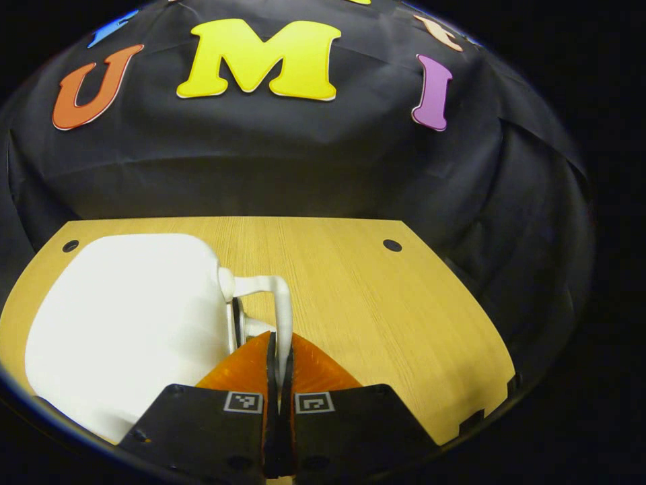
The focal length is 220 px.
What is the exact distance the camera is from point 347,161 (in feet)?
1.414

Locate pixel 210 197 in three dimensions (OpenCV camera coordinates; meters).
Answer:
(-0.242, -0.116, 0.411)

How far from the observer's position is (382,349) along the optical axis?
26.9 centimetres

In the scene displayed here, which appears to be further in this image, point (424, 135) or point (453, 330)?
point (424, 135)

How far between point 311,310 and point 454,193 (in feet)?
1.818

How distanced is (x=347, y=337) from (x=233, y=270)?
0.221m

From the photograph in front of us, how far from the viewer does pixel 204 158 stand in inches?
13.70

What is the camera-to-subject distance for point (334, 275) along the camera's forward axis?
376 millimetres

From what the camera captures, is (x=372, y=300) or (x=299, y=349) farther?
(x=372, y=300)

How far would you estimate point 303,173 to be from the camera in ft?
1.413

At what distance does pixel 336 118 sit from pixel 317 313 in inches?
16.00

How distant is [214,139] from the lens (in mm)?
330

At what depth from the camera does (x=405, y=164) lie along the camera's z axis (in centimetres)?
45.8

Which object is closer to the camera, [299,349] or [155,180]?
[299,349]

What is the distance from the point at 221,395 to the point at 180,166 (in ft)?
1.493

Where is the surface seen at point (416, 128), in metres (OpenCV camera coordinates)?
(0.236, -0.298, 0.402)

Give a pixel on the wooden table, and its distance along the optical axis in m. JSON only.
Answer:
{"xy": [367, 303], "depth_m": 0.335}

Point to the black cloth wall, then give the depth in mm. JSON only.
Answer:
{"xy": [272, 155], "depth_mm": 387}

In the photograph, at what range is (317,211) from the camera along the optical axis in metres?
0.509
